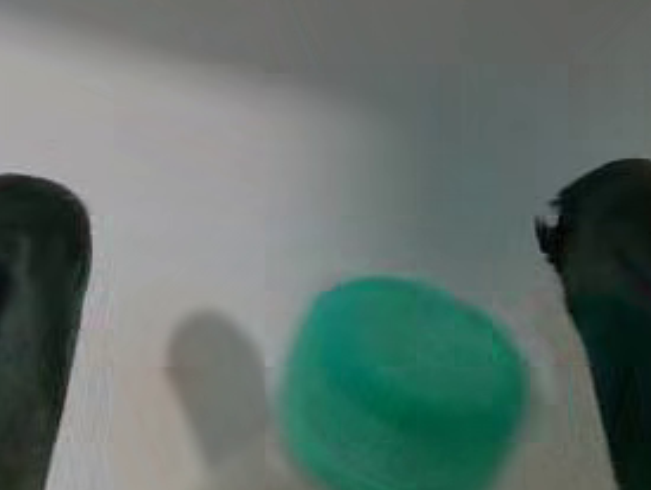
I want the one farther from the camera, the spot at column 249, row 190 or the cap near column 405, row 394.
the spot at column 249, row 190
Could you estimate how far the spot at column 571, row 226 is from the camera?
~9.8 cm
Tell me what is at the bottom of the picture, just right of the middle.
It is a rounded green object that looks like a cap.
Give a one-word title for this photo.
Gripper
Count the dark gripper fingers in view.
There are two dark gripper fingers.
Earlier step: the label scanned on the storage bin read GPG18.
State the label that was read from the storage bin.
The label was GPG18.
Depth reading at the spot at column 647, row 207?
~8.9 cm
